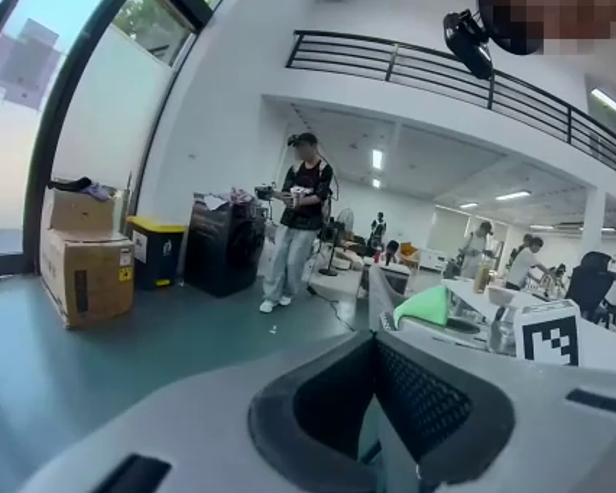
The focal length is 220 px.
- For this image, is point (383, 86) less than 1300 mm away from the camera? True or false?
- False
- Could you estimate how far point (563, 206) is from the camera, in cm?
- 262 cm
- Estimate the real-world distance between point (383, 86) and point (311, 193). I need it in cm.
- 177 cm
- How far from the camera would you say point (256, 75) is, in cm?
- 239 cm
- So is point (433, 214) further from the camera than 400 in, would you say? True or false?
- False
